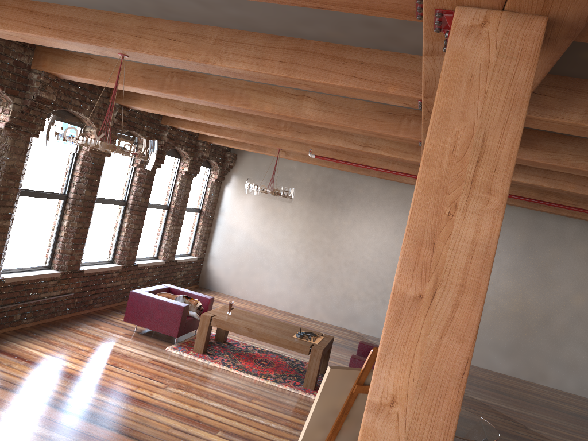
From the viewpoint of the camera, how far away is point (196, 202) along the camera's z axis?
36.2ft

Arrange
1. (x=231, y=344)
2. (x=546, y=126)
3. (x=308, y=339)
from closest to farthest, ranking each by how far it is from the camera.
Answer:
(x=546, y=126) → (x=308, y=339) → (x=231, y=344)

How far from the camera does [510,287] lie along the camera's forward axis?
9992 mm

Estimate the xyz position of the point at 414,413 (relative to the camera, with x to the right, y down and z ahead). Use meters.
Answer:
(0.39, 0.71, 1.66)

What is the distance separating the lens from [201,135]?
9.92 metres

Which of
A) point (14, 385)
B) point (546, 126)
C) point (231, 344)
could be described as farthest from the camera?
point (231, 344)

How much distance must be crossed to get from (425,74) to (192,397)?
4480 mm

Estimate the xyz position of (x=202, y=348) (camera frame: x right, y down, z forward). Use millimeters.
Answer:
(-1248, 2074, 6975)

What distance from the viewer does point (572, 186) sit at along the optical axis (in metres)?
5.60

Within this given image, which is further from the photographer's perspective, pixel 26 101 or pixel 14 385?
pixel 26 101

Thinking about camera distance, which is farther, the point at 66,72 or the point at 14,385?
the point at 66,72

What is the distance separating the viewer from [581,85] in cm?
295

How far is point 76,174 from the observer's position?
6999 millimetres

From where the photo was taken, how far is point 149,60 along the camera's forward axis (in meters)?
3.85

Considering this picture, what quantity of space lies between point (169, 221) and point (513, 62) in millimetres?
8791

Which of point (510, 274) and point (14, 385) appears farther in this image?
point (510, 274)

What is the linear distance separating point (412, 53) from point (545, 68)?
1180 mm

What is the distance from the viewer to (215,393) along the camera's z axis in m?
5.82

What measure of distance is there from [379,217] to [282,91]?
6.25m

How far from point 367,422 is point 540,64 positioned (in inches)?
60.8

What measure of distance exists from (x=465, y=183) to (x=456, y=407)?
72 centimetres

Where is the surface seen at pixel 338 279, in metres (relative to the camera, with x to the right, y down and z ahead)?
(0.95, 1.76, 10.82)

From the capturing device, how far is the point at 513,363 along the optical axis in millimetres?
9886
